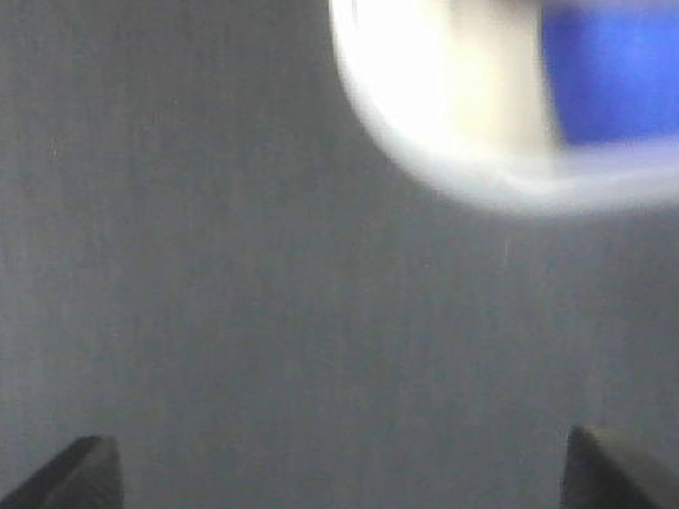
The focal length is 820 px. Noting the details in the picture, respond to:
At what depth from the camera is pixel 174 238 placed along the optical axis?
1.397ft

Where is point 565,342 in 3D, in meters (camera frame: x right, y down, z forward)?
(0.104, 0.041, 0.378)

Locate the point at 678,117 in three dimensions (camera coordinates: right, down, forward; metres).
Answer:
(0.149, -0.061, 0.367)

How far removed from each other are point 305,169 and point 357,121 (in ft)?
0.115

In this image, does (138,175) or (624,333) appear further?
(138,175)

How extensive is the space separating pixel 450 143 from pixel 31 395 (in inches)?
10.18

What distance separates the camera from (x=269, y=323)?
0.412 meters

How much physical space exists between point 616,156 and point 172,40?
230mm

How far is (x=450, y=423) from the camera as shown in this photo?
0.388 m

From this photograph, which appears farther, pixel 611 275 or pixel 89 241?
pixel 89 241

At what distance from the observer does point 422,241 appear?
39.5 centimetres

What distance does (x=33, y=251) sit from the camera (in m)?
0.444

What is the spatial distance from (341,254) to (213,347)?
0.082 m

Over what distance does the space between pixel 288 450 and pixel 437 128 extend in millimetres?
175

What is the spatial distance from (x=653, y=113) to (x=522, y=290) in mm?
97

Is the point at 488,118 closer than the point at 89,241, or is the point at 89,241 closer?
the point at 488,118

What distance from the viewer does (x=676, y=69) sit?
1.206 feet

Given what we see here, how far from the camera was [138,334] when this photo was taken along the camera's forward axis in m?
0.428

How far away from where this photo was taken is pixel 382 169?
15.83 inches

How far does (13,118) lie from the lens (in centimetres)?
45.1

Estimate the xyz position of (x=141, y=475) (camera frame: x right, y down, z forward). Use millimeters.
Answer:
(-103, 115, 424)
